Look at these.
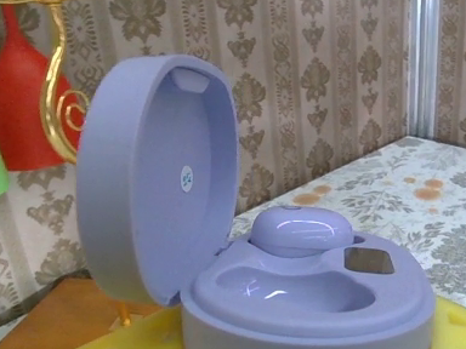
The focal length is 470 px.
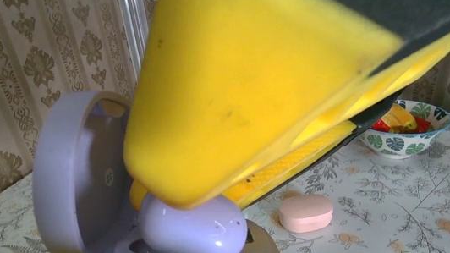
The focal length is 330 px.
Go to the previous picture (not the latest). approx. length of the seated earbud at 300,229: 2 cm
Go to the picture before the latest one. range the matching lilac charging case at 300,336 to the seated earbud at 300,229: 3 cm
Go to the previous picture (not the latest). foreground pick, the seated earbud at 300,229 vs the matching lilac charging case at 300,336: the matching lilac charging case
